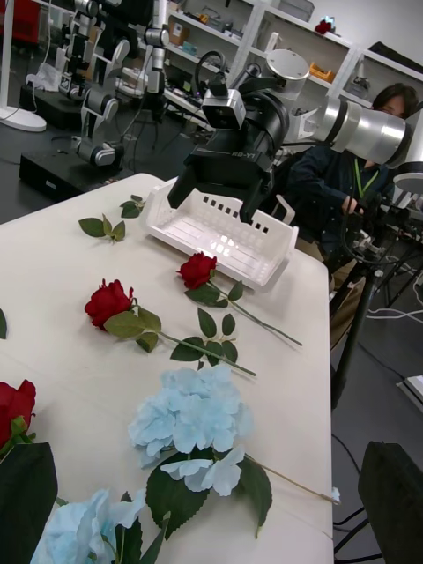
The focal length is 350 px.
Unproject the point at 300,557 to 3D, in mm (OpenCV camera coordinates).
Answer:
(108, 327, 405)

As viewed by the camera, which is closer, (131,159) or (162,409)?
(162,409)

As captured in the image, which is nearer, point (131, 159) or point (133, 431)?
point (133, 431)

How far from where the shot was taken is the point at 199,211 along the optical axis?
1062 mm

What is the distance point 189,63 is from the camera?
5.904 m

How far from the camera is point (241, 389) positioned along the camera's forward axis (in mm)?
581

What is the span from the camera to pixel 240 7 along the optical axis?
17.554 feet

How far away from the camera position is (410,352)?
253.3cm

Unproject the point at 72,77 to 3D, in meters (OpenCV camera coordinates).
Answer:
(-0.926, -1.384, 2.315)

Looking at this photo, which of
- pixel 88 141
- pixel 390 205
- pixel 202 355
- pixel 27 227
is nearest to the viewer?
pixel 202 355

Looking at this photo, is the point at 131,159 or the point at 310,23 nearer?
the point at 131,159

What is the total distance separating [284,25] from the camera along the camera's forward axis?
527.1 cm

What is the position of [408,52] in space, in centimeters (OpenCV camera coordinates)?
(276.0, -319.6, 474.6)

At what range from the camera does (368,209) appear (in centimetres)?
113.8

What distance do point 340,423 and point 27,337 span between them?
1654 mm

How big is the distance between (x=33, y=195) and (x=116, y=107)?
831 mm

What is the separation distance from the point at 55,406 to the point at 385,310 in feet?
10.031

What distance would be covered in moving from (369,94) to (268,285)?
5605 mm

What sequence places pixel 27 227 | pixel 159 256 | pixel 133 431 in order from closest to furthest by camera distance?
1. pixel 133 431
2. pixel 27 227
3. pixel 159 256

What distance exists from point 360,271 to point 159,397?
109.6cm

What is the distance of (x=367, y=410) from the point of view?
186.4 cm

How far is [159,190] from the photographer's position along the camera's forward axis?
844 mm

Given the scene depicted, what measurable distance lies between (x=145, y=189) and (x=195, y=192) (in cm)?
18.2
